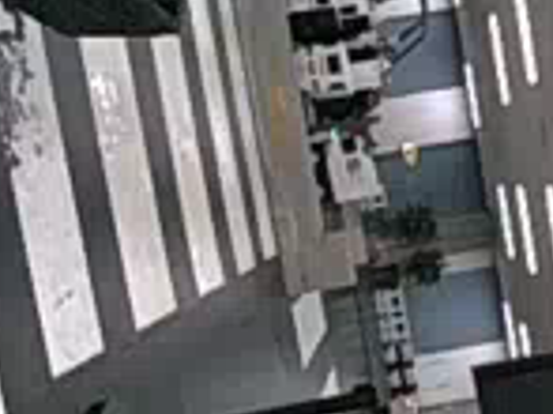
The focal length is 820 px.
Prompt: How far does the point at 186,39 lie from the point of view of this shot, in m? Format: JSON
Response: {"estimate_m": 4.884}

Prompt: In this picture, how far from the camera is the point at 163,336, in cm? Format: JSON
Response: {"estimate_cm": 360.5}

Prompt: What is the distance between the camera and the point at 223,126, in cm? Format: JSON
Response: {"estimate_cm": 544.2}

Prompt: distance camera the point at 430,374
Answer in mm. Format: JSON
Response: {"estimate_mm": 14972}

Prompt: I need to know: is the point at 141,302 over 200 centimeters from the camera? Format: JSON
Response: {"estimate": true}

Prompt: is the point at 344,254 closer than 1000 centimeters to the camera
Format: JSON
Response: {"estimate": true}

